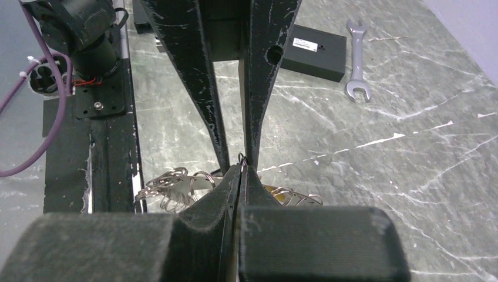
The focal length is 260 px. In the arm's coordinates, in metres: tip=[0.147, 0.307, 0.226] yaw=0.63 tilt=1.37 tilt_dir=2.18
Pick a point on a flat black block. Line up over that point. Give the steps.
Flat black block: at (310, 50)
Spot straight below the gripper: (231, 231)
Gap right in the picture: about 0.133 m
Gap up in the picture: about 0.319 m
Picture right, in the arm's axes = (cos(yaw), sin(yaw)) = (cos(0.63), sin(0.63)) = (0.808, 0.589)
Picture up, in the arm's axes = (-sin(yaw), cos(yaw)) = (-0.589, 0.808)
Move = gap right * picture right + gap up * picture up = 0.133 * (0.808, 0.589) + 0.319 * (-0.589, 0.808) = (-0.080, 0.336) m
New position = tip + move = (0.147, 0.307) + (-0.080, 0.336) = (0.067, 0.643) m
Length of the move = sqrt((-0.080)^2 + 0.336^2) = 0.345 m
Lined up before moving (within 0.02 m)? 0.345 >= 0.02, so no
